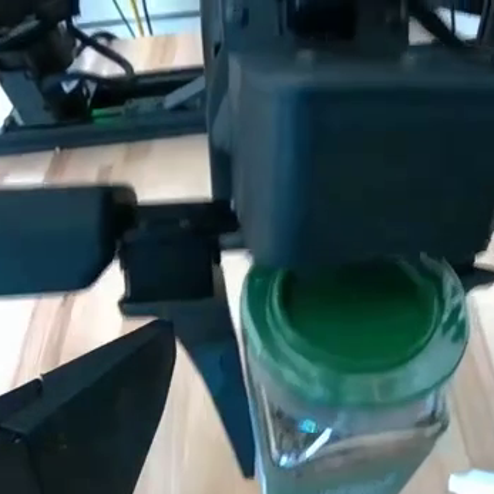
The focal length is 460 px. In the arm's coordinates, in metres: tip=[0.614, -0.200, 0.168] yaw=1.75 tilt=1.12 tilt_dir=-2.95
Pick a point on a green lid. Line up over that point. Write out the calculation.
Green lid: pixel (355, 308)
Going straight down, the gripper lands at: (341, 339)
Error right in the picture ≈ 0.001 m
Error up in the picture ≈ -0.011 m (measured in the arm's xy plane; from this camera angle, the point appears above the landing spot)
Picture right, in the arm's axes = (cos(yaw), sin(yaw)) = (cos(1.75), sin(1.75)) = (-0.178, 0.984)
Picture up, in the arm's axes = (-sin(yaw), cos(yaw)) = (-0.984, -0.178)
Move = error right * picture right + error up * picture up = 0.001 * (-0.178, 0.984) + (-0.011) * (-0.984, -0.178) = (0.011, 0.003) m
Target = tip + move = (0.614, -0.200) + (0.011, 0.003) = (0.625, -0.197) m
Length of the move = sqrt(0.011^2 + 0.003^2) = 0.011 m
Already lined up (within 0.02 m)? 0.011 < 0.02, so yes
